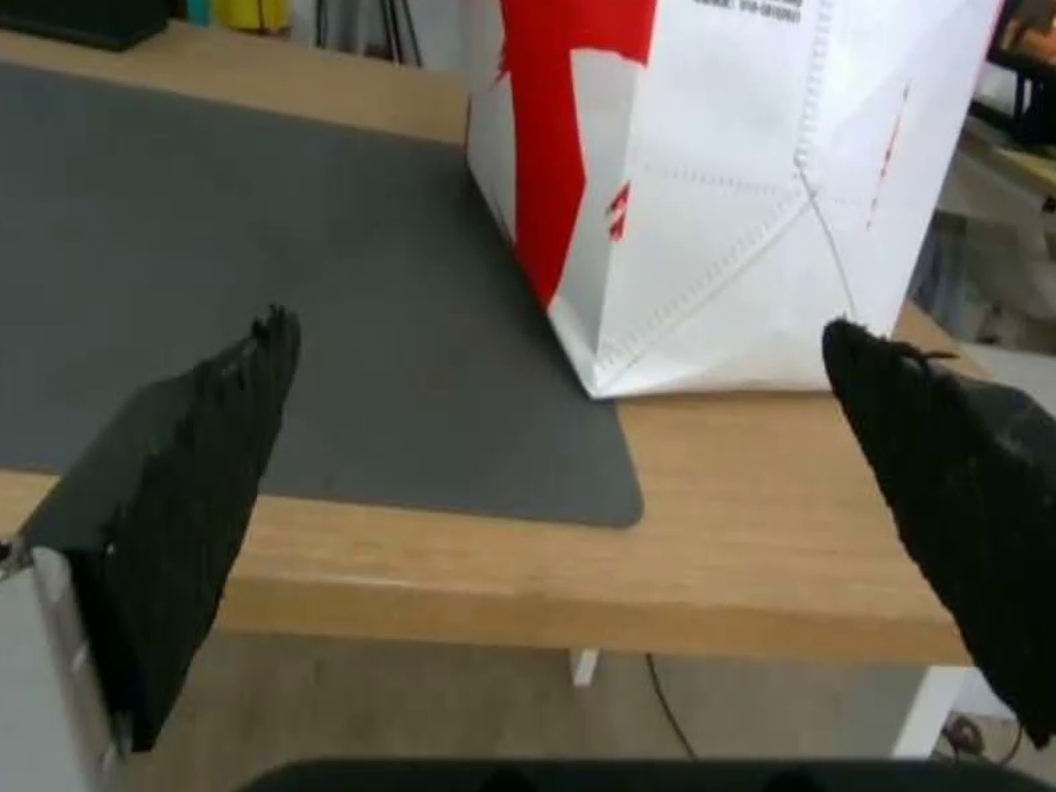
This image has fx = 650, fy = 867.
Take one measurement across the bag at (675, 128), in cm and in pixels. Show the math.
Physical span ~ 30.0 cm
Edge pixels: (468, 128), (960, 128)
Span in the image = 960 - 468 = 492 px
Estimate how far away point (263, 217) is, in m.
0.47
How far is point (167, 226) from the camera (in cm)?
43.8
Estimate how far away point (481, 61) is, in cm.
40.5
